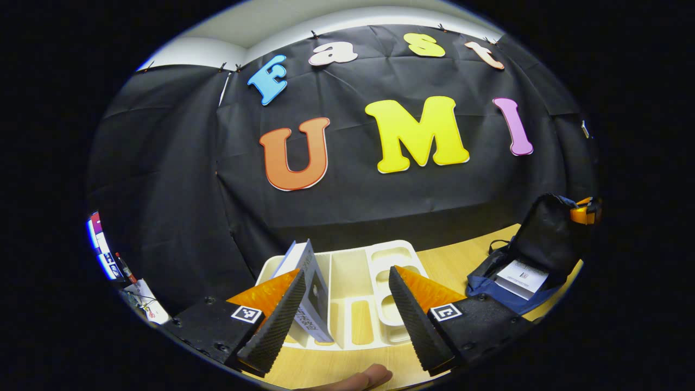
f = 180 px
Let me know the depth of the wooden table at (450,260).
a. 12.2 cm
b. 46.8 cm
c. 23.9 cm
b.
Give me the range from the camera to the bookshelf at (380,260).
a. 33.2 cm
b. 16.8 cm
a.
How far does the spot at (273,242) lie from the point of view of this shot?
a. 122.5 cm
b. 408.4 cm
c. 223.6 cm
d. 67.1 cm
d.
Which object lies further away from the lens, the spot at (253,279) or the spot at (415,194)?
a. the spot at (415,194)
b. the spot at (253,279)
b.
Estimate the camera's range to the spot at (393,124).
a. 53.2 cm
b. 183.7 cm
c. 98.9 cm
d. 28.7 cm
a.
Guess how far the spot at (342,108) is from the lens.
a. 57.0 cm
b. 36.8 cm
a.
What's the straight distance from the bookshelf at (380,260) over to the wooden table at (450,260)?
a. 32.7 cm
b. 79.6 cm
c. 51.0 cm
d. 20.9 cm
a.
